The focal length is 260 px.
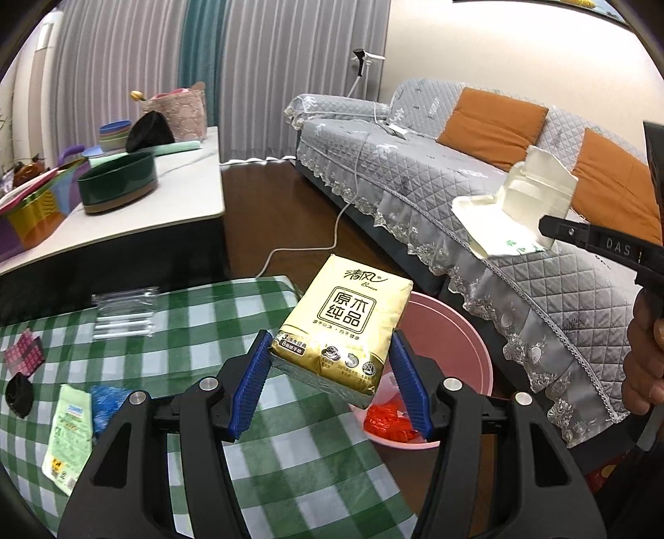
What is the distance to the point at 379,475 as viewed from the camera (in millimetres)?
152

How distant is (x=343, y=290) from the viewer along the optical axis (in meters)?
0.13

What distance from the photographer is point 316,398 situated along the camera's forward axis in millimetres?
208

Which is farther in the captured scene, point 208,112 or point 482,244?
point 208,112

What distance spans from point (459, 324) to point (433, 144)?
3.247ft

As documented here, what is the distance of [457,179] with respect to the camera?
0.55 meters

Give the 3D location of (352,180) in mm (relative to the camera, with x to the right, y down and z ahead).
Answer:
(81, -359, 977)

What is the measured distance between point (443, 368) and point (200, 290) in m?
0.39

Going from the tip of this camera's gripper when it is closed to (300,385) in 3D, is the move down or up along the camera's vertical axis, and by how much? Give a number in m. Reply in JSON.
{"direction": "down", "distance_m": 0.071}

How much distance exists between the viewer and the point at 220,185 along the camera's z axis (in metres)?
0.33

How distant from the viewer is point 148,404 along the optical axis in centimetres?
5.6

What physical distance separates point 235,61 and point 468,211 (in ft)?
6.98

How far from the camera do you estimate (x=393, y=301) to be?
12.5cm

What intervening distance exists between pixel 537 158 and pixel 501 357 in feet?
1.72

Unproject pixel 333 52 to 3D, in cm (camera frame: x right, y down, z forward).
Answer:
(0.9, -184.7, 157.8)

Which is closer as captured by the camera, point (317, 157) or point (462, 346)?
point (462, 346)

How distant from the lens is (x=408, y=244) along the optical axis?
731 mm

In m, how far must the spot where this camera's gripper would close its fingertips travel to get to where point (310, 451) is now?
0.12

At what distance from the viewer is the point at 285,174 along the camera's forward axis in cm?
173.0

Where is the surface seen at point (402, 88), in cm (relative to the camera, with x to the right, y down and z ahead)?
(50.2, -130.6, 144.3)

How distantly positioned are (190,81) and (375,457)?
7.181 feet

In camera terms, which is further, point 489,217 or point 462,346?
point 462,346

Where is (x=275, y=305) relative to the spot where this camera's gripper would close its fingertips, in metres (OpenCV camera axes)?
(-0.067, 0.006, 0.164)

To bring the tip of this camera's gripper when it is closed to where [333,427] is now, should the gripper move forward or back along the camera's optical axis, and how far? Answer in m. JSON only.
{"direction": "forward", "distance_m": 0.055}

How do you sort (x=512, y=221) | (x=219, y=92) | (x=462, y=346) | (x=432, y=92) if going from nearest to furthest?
1. (x=512, y=221)
2. (x=462, y=346)
3. (x=432, y=92)
4. (x=219, y=92)

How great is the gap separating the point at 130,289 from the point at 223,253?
139 millimetres

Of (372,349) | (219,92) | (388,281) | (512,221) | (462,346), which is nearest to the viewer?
(372,349)
